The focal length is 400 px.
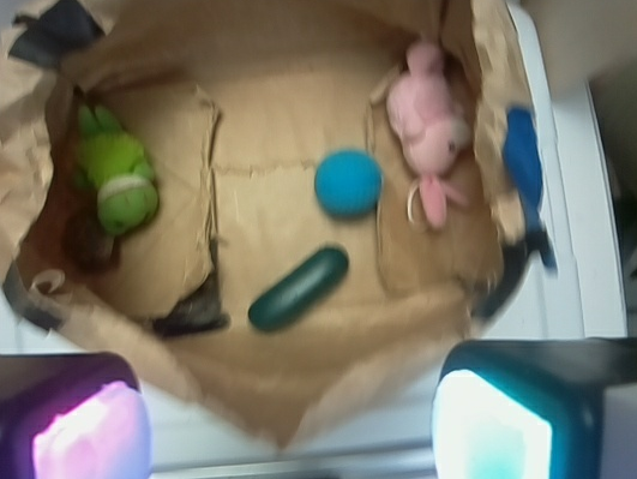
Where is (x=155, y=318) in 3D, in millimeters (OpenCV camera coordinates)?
(-106, 52, 248)

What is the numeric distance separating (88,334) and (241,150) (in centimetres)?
16.5

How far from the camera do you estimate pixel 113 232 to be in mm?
235

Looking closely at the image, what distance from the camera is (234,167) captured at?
0.262 m

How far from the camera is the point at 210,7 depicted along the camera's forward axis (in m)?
0.231

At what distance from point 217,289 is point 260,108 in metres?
0.126

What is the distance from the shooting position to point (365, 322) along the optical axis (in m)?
0.253

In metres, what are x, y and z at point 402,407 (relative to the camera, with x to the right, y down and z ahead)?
(0.055, 0.110, 0.261)

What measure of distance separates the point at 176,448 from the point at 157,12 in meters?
0.272

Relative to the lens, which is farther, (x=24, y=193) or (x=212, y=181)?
(x=212, y=181)

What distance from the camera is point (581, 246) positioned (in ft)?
0.923

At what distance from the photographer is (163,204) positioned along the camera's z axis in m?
0.255

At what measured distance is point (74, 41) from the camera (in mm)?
161

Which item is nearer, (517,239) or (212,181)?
(517,239)

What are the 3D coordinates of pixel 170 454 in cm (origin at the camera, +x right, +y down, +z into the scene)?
(-9.6, 14.2, 24.7)

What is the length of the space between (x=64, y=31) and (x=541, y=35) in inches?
11.83

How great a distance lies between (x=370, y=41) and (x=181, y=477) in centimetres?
32.0

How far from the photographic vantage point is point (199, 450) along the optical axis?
0.249m

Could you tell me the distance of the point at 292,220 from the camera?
0.862 feet

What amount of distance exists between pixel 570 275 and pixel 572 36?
6.15 inches

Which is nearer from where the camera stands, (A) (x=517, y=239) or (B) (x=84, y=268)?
(A) (x=517, y=239)
